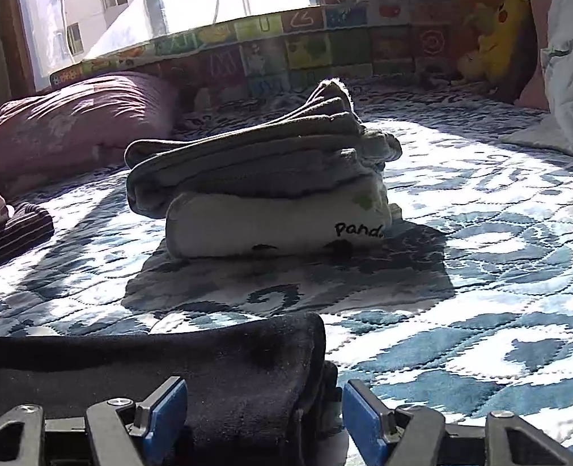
Prompt: How much distance separates the camera from the spot at 200,27? Reply in plain English.
Response: The photo places the spot at 200,27 at a depth of 1.54 metres.

Prompt: Can you tell me whether the spot at 387,62 or the spot at 156,266 is closer to the camera? Reply in plain English.
Response: Looking at the spot at 387,62 and the spot at 156,266, what sits nearer the lens is the spot at 156,266.

Prompt: which one is more distant the spot at 35,175 or the spot at 472,94
Reply in plain English.
Response: Between the spot at 35,175 and the spot at 472,94, the object deeper in the scene is the spot at 472,94.

Prompt: Can you tell how far the spot at 98,166 is from the camera? Reply in plain English.
Response: The spot at 98,166 sits 1.19 metres from the camera.

Prompt: What's the camera depth reading for the spot at 365,102? Reply in plain English.
Response: Seen from the camera, the spot at 365,102 lies at a depth of 1.40 metres.

